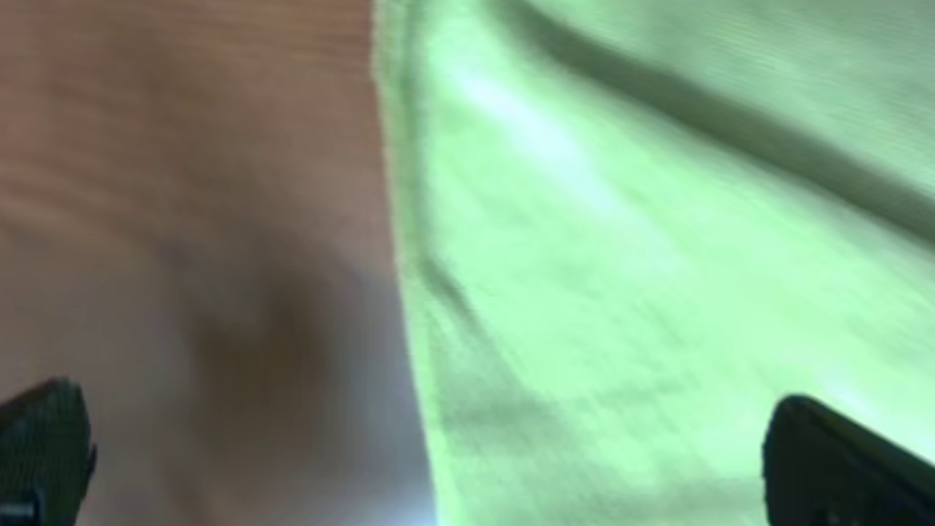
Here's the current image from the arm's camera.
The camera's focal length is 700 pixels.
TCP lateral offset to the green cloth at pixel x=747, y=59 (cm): right: 11.0
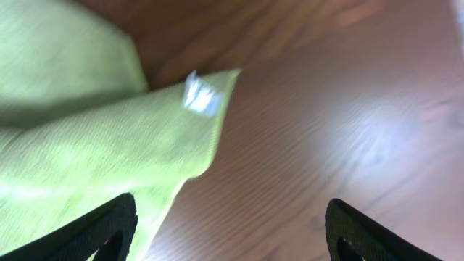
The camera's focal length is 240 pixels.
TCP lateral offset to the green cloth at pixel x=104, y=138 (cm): left: 9.1
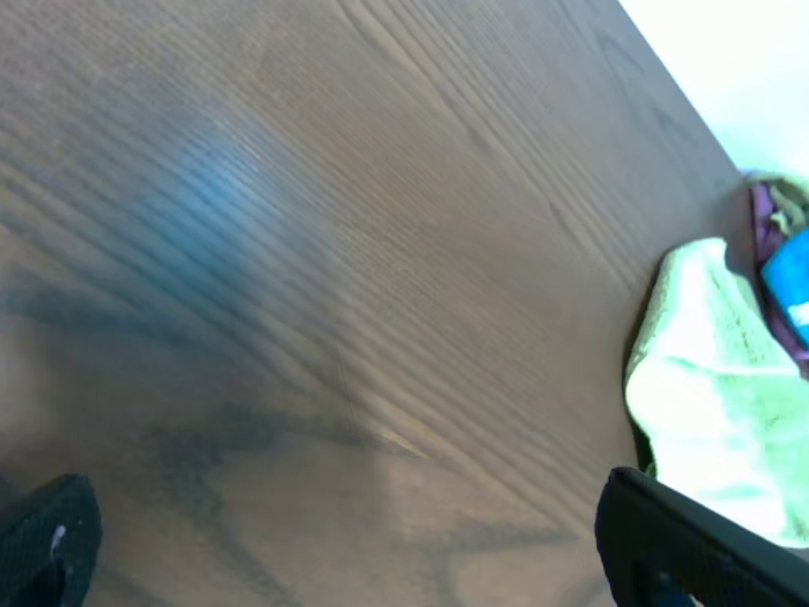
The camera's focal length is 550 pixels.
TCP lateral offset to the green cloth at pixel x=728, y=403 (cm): right: 28.2
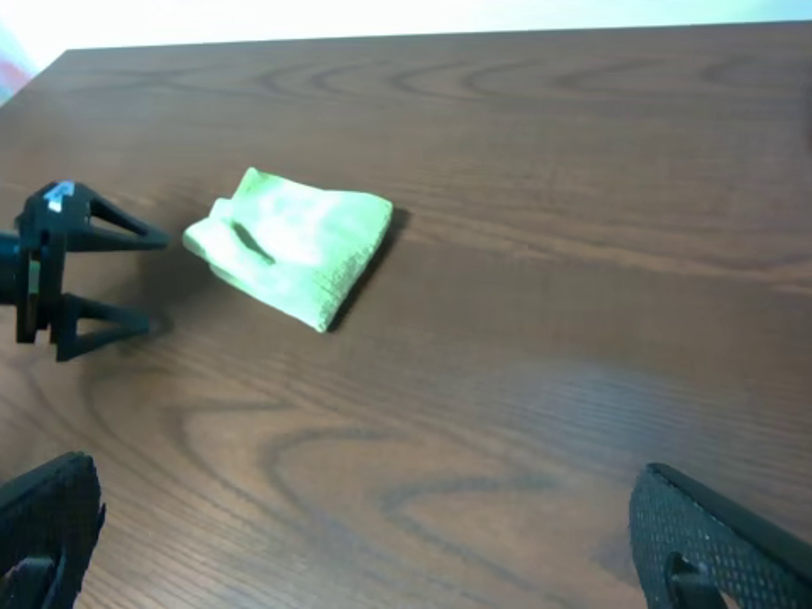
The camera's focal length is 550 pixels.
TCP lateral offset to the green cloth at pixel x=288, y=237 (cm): left: 6.5
